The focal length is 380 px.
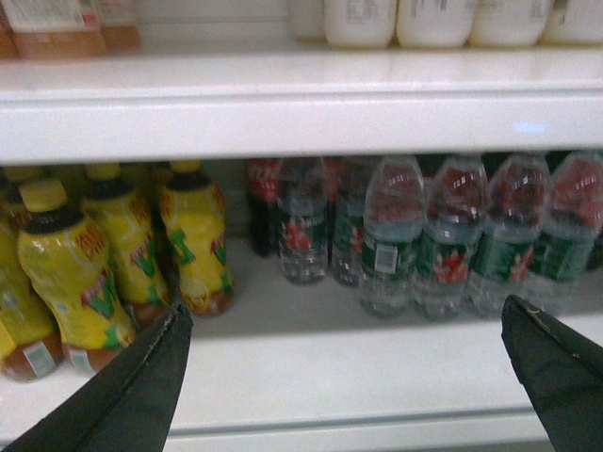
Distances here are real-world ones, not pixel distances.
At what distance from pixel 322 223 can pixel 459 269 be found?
0.167 meters

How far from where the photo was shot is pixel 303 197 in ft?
1.470

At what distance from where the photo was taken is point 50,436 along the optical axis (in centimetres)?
6.0

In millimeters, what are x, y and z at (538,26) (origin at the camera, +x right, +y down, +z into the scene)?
(202, -183, 332)

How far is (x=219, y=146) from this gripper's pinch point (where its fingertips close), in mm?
140

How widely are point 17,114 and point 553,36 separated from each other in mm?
428

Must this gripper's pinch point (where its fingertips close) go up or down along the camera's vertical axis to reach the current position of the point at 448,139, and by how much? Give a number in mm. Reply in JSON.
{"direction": "up", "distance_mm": 76}

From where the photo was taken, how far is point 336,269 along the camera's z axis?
0.516 metres

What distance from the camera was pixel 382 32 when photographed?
0.327 m

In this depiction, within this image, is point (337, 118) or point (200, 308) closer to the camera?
point (337, 118)

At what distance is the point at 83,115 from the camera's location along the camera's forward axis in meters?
0.195

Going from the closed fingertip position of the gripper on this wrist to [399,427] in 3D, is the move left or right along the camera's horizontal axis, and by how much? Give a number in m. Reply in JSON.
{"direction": "right", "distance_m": 0.075}

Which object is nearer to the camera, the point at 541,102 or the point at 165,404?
the point at 165,404

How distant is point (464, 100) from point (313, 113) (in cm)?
8.2

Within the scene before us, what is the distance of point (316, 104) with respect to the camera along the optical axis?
0.655 feet

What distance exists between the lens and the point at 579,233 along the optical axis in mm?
391

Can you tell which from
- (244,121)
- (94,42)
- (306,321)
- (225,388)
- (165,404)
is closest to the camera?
(165,404)

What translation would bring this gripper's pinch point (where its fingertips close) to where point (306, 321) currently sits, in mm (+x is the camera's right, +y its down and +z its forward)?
(-11, 83, 361)

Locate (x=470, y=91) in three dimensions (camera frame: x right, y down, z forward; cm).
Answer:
(8.7, -7.7, 20.3)

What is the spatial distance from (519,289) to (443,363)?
0.128m

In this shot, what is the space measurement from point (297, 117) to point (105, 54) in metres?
0.232

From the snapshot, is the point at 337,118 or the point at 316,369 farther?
the point at 316,369

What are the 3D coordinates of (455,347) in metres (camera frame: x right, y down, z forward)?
(0.164, 0.126, 0.424)

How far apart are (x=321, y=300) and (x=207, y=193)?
20.4cm

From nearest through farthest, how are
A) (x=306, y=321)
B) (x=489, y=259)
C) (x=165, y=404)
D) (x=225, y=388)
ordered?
1. (x=165, y=404)
2. (x=225, y=388)
3. (x=489, y=259)
4. (x=306, y=321)

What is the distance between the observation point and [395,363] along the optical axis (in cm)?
40.6

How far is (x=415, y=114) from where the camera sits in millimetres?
205
